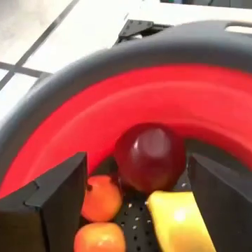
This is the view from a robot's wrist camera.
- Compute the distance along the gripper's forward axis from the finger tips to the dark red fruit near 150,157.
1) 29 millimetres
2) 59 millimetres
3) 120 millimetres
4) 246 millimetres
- 1
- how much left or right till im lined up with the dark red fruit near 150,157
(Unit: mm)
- 8 millimetres to the right.
